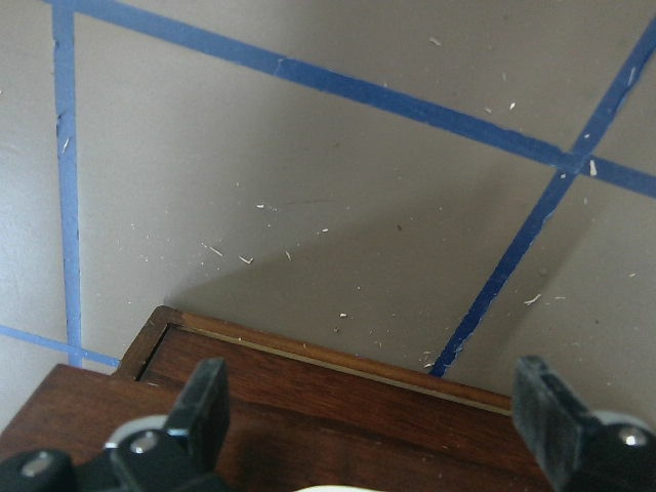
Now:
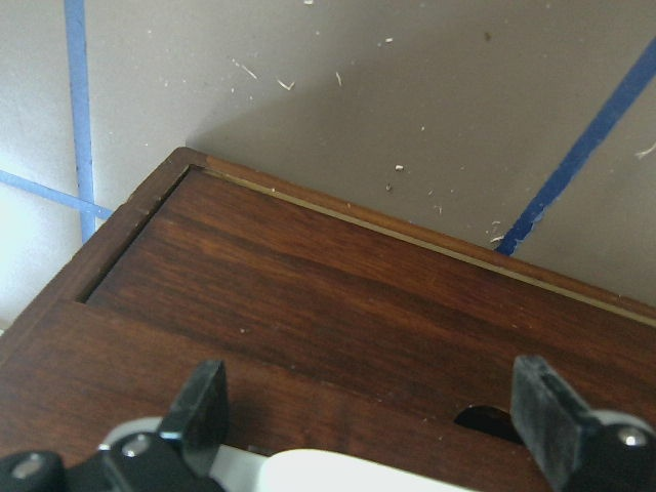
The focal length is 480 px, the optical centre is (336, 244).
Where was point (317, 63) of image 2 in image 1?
[270, 245]
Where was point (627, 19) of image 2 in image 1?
[499, 217]
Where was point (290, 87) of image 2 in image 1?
[250, 261]
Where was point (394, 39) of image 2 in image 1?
[329, 229]
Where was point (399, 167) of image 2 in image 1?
[343, 315]
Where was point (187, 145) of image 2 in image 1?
[164, 303]
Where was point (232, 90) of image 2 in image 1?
[202, 263]
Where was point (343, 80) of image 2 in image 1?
[292, 256]
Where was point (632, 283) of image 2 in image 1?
hidden
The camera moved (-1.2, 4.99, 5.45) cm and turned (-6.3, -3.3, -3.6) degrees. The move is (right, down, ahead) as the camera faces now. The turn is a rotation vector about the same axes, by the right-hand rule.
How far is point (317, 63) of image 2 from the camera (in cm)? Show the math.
In image 1: (270, 245)
Lens distortion: small
Corrected for the turn = (270, 245) rotated by (6.3, 3.3, 3.6) degrees = (299, 189)
Parallax in y = 189 - 63 = 126 px
Pixels from centre = 189 - 244 = -55 px
Depth = (focal length * move down - pixels from centre * move ahead) / parallax = (480 * 4.99 - (-55) * 5.45) / 126 = (2395.2 - (-299.75)) / 126 = 2694.95 / 126 = 21.4 cm
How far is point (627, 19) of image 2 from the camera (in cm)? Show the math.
In image 1: (499, 217)
Lens distortion: small
Corrected for the turn = (499, 217) rotated by (6.3, 3.3, 3.6) degrees = (536, 174)
Parallax in y = 174 - 19 = 155 px
Pixels from centre = 174 - 244 = -70 px
Depth = (focal length * move down - pixels from centre * move ahead) / parallax = (480 * 4.99 - (-70) * 5.45) / 155 = (2395.2 - (-381.5)) / 155 = 2776.7 / 155 = 17.9 cm
